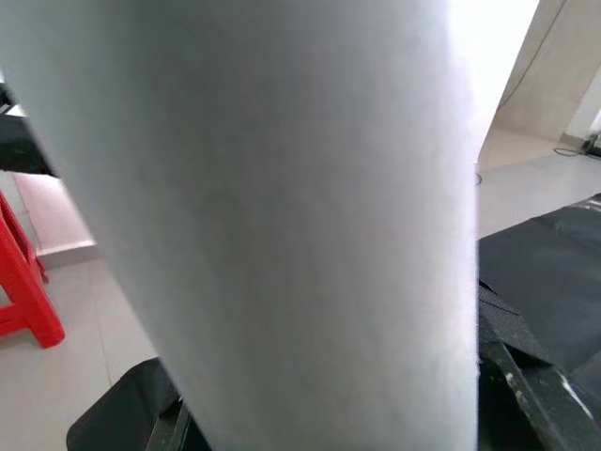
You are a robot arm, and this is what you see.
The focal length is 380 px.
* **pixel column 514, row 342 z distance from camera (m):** 0.069
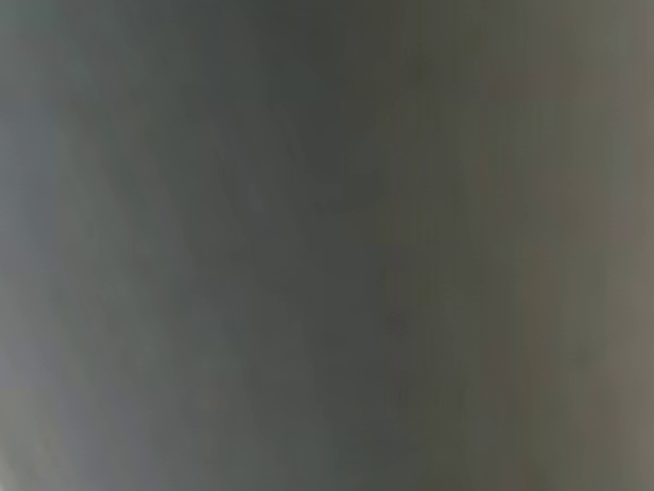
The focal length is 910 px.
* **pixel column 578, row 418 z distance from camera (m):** 0.051
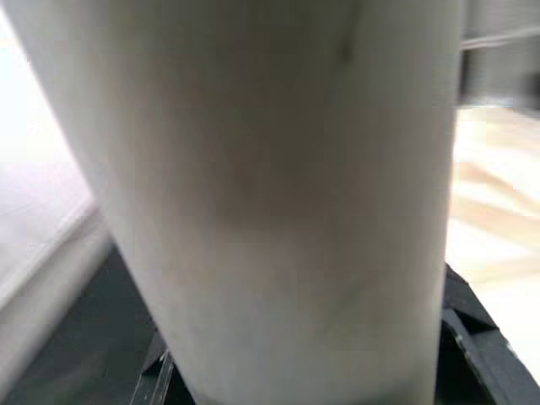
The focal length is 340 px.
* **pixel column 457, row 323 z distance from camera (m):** 0.064
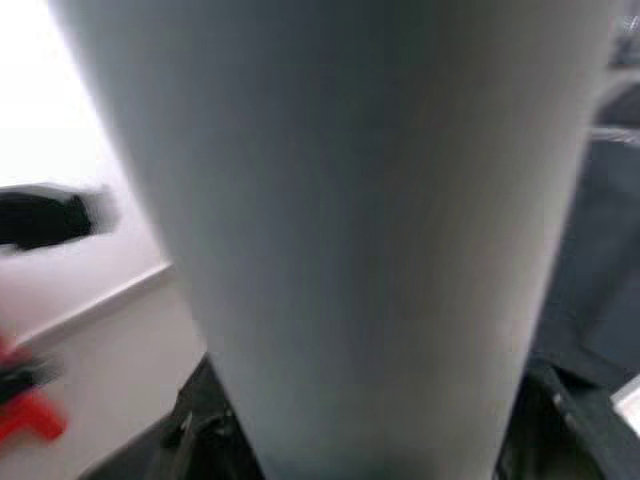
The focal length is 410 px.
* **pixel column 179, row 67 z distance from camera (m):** 0.046
